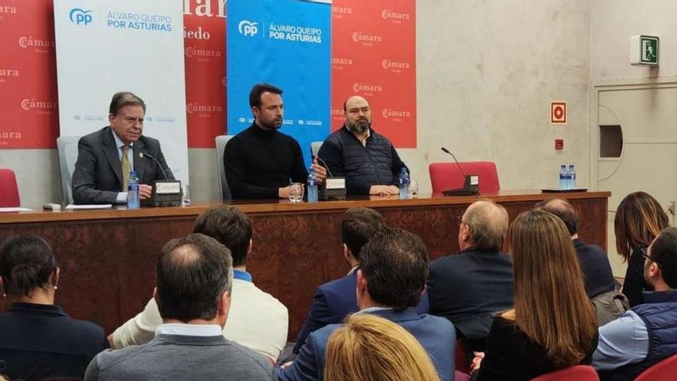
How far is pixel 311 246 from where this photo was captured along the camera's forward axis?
405 cm

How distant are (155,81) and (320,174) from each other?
60.7 inches

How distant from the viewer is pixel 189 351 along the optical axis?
1.58m

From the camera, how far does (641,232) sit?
3283mm

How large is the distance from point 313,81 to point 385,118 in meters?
1.00

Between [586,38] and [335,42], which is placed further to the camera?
[586,38]

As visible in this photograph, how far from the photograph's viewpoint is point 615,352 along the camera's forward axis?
7.27 ft

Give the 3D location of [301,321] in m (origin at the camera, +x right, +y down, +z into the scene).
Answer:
(-0.19, 0.69, 4.02)

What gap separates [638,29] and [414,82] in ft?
8.22

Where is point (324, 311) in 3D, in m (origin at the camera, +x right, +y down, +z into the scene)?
(-0.05, 0.39, 2.46)

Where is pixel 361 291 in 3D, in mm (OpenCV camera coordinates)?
(62, 266, 2002)

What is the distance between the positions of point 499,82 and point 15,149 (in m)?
4.67

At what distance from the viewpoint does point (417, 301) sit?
196cm

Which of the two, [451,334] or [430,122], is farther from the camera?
[430,122]

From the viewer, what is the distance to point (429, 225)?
14.8 ft

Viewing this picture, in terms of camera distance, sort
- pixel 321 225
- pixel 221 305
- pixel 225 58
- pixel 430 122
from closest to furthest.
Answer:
pixel 221 305 → pixel 321 225 → pixel 225 58 → pixel 430 122

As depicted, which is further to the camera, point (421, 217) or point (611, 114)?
point (611, 114)

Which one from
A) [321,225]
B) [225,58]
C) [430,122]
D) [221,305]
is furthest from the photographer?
[430,122]

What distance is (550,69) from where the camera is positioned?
800 centimetres

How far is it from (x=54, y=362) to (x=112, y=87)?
3.48 metres

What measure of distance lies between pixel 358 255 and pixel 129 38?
124 inches

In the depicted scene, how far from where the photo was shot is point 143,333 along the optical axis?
85.8 inches

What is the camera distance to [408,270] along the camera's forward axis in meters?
1.94
